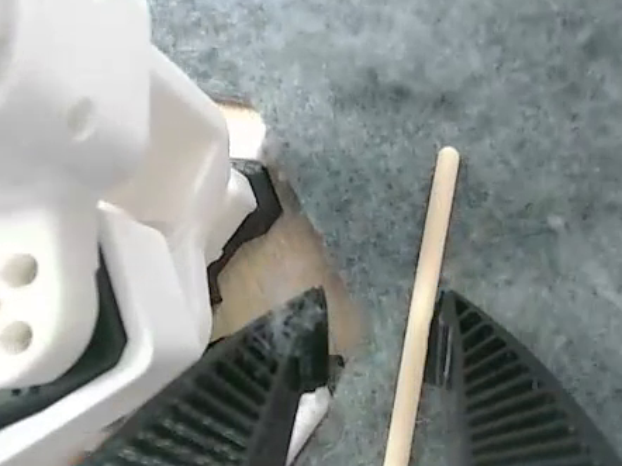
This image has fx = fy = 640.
How far off is the loose wooden chopstick @ (425,265) from pixel (431,176), in centimetres?
approx 2.3 cm
Pixel (538,290) is how far from pixel (367,293), in centimetres?
I get 4.2 cm.
how far away is the loose wooden chopstick @ (425,265) from the camera in this shot
(in centimetres)
Depth: 15.8 cm.
